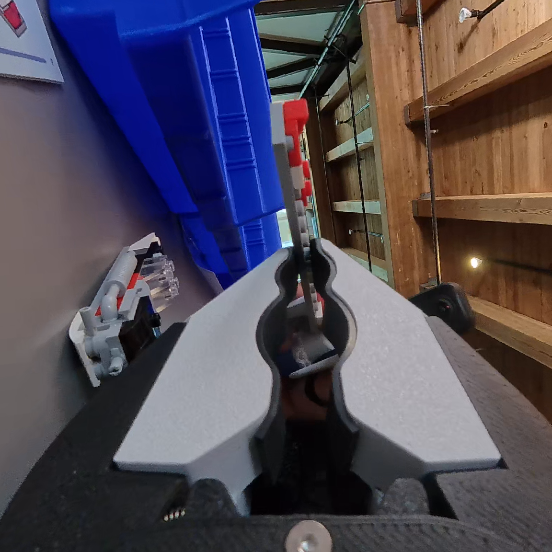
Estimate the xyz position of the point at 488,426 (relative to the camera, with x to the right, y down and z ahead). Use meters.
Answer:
(0.039, 0.027, 0.066)

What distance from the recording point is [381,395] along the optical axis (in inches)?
2.89

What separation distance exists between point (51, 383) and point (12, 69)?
0.300ft

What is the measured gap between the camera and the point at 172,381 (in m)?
0.080

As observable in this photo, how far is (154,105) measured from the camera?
18.4 cm

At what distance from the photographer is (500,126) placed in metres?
3.672

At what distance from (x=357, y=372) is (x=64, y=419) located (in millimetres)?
85

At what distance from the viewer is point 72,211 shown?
14.5 centimetres

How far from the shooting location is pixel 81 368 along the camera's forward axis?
0.419 ft

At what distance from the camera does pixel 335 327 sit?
0.337ft

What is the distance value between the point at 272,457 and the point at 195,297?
0.307m

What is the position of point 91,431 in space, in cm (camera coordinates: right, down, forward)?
(-3.3, 2.8, 7.2)

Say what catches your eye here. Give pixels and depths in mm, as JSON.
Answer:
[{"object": "lego strip", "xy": [293, 165], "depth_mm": 104}, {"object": "small sub-assembly", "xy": [126, 309], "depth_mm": 122}]

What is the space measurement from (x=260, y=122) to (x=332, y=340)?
12.07 inches

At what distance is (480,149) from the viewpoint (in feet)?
13.233
